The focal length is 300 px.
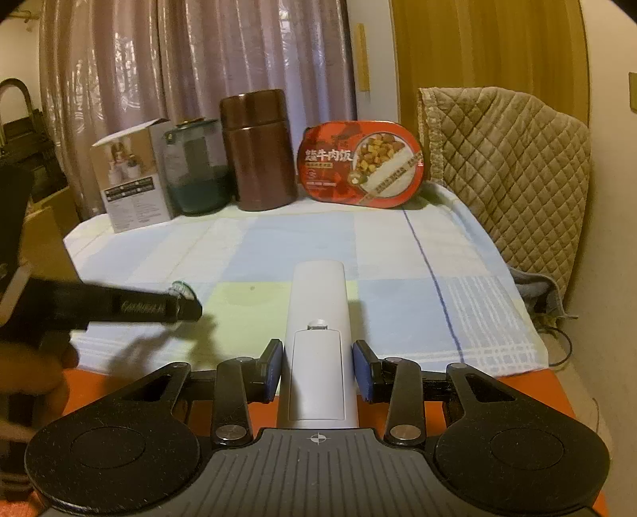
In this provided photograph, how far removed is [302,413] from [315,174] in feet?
1.357

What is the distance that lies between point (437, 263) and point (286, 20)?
4.179 ft

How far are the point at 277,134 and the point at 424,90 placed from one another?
266mm

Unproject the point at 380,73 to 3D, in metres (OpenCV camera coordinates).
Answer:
(0.144, -0.468, 0.567)

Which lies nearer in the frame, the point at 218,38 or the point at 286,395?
the point at 286,395

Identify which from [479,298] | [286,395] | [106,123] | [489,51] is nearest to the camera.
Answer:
[286,395]

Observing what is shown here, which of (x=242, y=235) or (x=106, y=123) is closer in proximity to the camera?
(x=242, y=235)

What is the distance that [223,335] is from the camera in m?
0.241

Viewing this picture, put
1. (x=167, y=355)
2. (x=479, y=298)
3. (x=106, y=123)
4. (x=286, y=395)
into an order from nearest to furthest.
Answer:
(x=286, y=395), (x=167, y=355), (x=479, y=298), (x=106, y=123)

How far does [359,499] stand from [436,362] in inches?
6.90

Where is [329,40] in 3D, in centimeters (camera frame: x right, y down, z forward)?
(4.6, -102.9, 101.1)

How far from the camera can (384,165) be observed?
404mm

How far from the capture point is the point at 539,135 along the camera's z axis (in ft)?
1.355

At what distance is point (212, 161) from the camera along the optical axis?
45.9cm

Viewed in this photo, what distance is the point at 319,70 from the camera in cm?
111.3

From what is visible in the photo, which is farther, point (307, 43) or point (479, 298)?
point (307, 43)

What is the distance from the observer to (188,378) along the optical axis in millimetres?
82

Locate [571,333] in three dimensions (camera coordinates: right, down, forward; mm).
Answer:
(677, 158, 571)

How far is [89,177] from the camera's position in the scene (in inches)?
52.43

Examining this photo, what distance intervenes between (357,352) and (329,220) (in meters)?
0.305

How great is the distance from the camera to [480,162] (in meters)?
0.447

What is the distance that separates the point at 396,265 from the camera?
0.998 feet

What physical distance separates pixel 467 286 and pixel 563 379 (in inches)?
19.19
